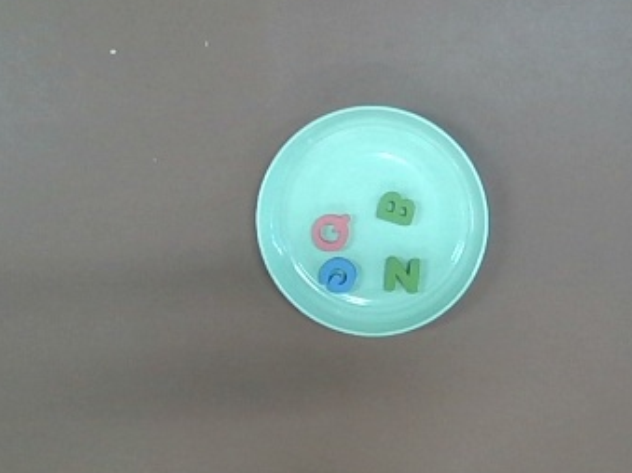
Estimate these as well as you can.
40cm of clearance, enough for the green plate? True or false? True.
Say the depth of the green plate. 63.3cm.
